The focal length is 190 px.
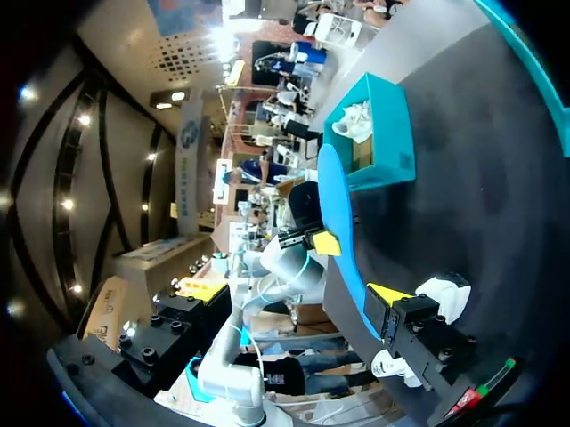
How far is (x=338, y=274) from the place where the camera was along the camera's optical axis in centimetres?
84.4

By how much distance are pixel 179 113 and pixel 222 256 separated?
5970 millimetres

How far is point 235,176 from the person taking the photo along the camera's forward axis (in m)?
2.624

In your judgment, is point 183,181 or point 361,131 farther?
point 183,181

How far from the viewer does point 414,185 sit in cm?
41.8

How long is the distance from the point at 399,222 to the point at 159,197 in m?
7.409

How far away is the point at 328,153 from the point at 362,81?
421 mm

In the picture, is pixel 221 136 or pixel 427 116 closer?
pixel 427 116

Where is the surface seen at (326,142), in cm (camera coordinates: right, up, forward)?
(11.8, 31.6, 72.6)

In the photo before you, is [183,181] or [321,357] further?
[183,181]

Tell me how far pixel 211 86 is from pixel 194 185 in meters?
3.545

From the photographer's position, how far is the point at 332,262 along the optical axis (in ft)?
3.042

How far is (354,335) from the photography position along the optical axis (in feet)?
2.035

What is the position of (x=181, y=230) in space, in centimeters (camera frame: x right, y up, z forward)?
(-451.9, -46.3, 625.1)

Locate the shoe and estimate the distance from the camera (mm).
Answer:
(441,294), 227 mm

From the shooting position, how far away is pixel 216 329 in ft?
0.277

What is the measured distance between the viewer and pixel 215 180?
627.7 centimetres

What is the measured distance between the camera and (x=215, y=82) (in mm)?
4499

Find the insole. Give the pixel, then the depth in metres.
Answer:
(343, 241), 0.194 metres
